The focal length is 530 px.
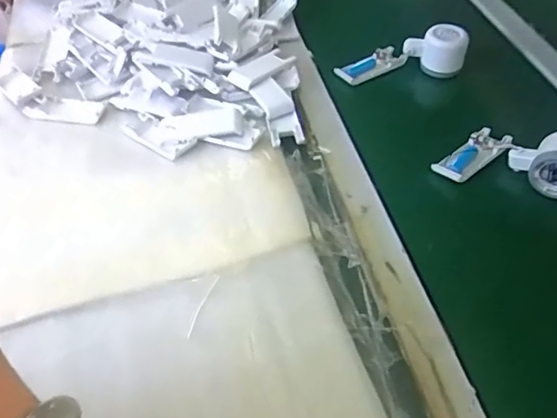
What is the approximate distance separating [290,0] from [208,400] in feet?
2.04

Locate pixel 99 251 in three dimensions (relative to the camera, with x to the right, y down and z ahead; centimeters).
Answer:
(-19.2, 4.6, 57.1)

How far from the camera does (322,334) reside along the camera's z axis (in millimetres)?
486

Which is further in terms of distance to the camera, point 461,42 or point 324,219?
point 461,42

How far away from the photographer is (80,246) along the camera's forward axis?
1.913 feet

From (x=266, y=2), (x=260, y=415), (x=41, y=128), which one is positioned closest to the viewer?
(x=260, y=415)

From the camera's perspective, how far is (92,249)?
57.6 centimetres

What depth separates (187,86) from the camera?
0.69 m

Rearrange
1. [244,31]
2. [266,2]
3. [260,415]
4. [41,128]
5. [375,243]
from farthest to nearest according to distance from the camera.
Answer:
[266,2] → [244,31] → [41,128] → [375,243] → [260,415]

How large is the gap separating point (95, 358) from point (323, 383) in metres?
0.20

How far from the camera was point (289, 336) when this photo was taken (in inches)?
19.09

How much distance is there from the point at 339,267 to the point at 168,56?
37.9cm

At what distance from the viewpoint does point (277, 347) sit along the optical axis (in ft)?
1.57

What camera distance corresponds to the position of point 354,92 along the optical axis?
786 millimetres

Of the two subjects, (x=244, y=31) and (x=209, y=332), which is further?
(x=244, y=31)

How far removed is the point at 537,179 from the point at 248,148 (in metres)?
0.33

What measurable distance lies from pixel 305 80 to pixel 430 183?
23.8 cm

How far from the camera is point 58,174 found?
65.0 centimetres

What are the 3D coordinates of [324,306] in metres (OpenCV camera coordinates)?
(0.044, 0.092, 0.503)

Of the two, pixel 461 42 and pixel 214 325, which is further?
pixel 461 42

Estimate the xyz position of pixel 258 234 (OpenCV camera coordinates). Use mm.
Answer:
(-21, 26, 549)

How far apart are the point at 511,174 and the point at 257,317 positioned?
35.3cm

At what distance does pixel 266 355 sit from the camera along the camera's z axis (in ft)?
1.56
